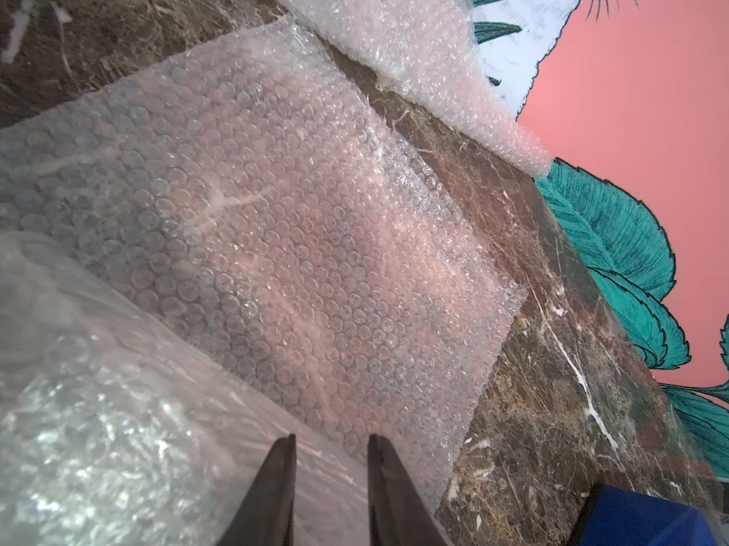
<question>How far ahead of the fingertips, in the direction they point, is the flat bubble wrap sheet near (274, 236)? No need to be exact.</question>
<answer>12 cm</answer>
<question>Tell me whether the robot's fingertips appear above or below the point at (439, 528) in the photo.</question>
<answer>above</answer>
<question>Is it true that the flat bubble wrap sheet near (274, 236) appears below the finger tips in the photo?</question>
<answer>no</answer>
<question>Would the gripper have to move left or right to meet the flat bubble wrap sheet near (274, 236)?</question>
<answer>left</answer>
